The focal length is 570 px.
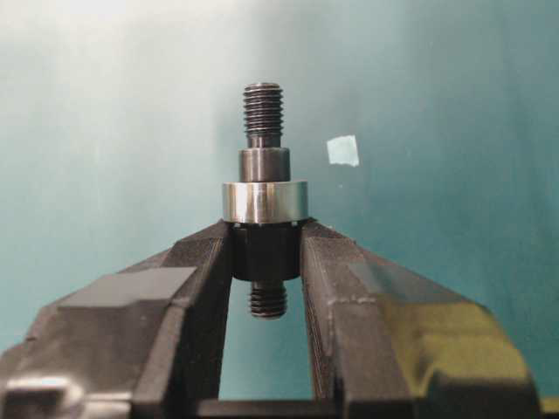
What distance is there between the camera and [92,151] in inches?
9.61

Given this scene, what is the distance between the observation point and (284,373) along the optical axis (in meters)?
0.208

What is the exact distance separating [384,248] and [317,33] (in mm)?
100

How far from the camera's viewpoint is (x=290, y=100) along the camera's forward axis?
9.46 inches

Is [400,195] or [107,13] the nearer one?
[400,195]

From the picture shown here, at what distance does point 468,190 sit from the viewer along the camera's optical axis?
220 millimetres

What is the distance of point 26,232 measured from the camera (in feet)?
0.774

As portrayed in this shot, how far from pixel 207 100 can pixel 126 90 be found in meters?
0.038

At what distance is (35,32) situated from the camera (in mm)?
266

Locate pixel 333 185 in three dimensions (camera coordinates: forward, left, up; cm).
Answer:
(22.7, -2.3, 1.3)

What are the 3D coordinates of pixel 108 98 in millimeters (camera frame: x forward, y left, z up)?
(251, 74, 53)

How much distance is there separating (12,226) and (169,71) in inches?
3.72

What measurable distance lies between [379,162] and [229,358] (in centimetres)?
9.6

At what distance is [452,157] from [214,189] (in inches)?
3.78

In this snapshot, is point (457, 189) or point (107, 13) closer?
point (457, 189)

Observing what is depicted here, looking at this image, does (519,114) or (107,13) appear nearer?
(519,114)

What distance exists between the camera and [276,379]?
8.16 inches

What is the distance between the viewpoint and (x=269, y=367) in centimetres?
20.9

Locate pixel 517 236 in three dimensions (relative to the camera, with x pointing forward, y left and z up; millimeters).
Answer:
(213, -91, -7)

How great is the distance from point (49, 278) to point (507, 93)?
20.0 centimetres

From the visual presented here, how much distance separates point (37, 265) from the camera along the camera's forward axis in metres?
0.231
